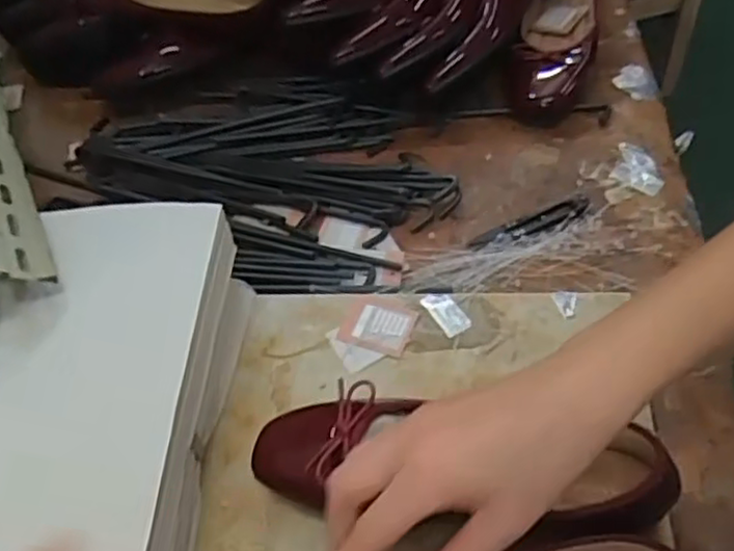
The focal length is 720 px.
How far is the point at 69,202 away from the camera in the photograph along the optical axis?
62.8 centimetres

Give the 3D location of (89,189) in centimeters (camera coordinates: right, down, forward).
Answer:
(-23.8, -7.3, 63.7)

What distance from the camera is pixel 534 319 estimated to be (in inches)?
19.77

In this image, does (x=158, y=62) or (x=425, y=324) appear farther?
(x=158, y=62)

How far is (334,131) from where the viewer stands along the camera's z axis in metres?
0.650

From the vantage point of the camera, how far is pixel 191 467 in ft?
1.412

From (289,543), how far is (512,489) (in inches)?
6.81

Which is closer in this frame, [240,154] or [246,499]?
[246,499]

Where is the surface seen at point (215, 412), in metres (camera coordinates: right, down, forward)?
(-0.100, 0.092, 0.484)

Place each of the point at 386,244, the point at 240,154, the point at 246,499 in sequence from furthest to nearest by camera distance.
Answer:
the point at 240,154, the point at 386,244, the point at 246,499

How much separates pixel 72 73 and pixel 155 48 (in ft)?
0.341

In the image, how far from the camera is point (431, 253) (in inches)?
21.97

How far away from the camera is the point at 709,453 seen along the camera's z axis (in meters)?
0.432

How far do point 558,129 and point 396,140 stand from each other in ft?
0.471

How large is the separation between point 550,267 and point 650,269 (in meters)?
0.072

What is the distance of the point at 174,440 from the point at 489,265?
0.256 m

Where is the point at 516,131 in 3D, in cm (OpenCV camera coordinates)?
(13.5, -12.7, 64.1)

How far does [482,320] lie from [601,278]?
9.7cm

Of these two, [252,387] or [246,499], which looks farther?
[252,387]

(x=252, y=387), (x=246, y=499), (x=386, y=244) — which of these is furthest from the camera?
(x=386, y=244)

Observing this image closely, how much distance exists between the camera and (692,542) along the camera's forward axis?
1.334 ft

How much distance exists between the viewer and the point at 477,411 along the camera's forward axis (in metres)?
0.319

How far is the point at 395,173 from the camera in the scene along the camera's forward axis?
1.953 feet
